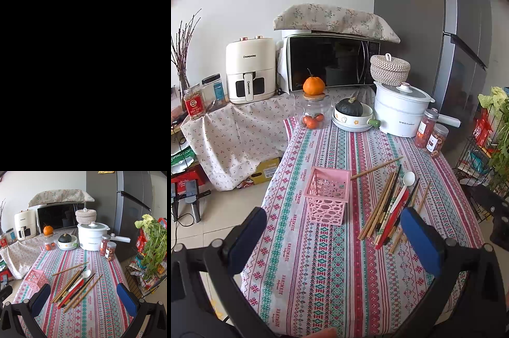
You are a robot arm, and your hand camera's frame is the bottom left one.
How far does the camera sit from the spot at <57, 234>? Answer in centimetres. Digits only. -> 64.9
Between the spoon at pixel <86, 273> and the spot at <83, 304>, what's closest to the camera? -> spot at <83, 304>
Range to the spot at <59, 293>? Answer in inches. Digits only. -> 12.4
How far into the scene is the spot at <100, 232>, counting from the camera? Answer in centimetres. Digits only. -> 49.8
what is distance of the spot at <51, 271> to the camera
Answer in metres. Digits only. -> 0.430
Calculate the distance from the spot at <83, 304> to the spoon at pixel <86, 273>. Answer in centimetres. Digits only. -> 16.7
